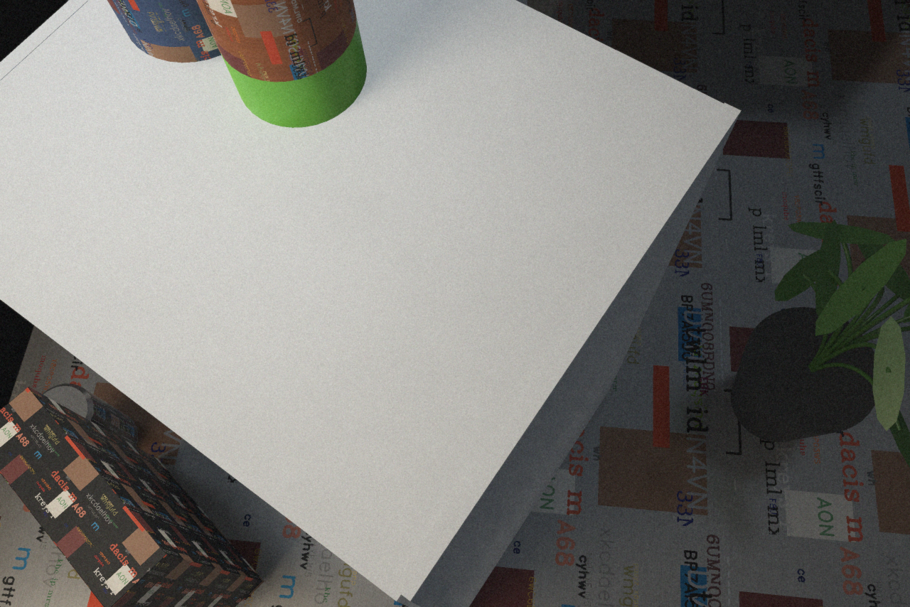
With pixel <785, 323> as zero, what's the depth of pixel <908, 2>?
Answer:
31.1 cm.
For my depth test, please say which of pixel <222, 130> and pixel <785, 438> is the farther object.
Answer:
Pixel <785, 438>.
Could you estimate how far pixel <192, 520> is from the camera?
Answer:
79.3 cm.
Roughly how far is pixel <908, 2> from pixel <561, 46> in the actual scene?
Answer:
93.3 cm.
